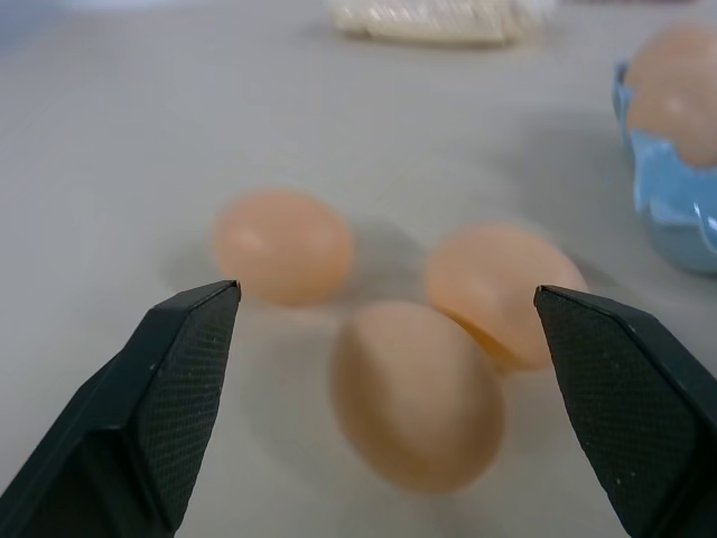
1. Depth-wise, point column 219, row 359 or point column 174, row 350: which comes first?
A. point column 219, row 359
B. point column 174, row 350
B
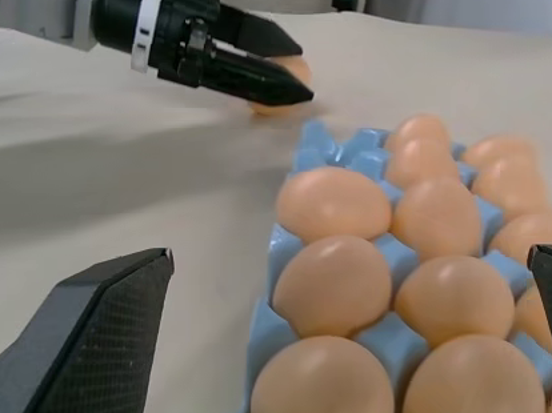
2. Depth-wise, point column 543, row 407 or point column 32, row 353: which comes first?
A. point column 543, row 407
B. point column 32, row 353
B
